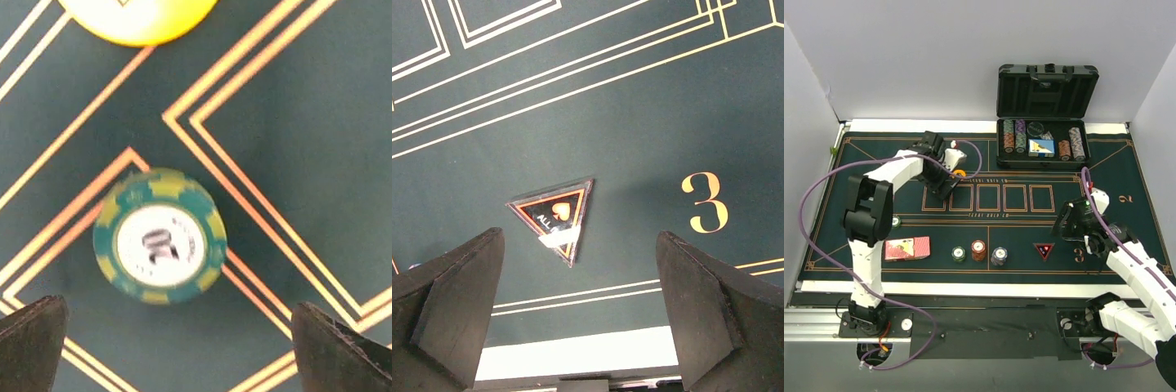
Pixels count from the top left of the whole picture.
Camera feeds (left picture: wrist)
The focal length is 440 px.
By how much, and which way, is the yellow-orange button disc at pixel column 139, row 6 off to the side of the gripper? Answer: To be in line with the yellow-orange button disc at pixel column 139, row 6, the fingertips should slide 0.9 cm left.
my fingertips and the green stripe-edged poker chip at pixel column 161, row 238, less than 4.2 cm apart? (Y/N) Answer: Y
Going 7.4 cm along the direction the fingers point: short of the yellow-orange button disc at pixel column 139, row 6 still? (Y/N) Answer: N
